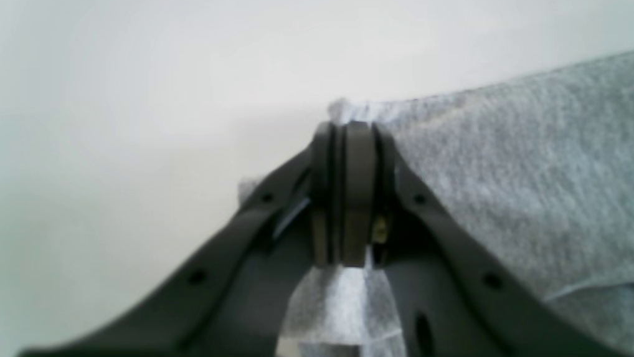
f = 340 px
In this image, is the T-shirt at (563,179) over 200 millimetres away from the camera?
No
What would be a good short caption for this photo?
Dark gripper pinching grey fabric
At what distance from the camera does the surface at (293,9) appear?
About 134 millimetres
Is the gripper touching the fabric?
Yes, it is.
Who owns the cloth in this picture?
I can't tell from the photo who owns it.
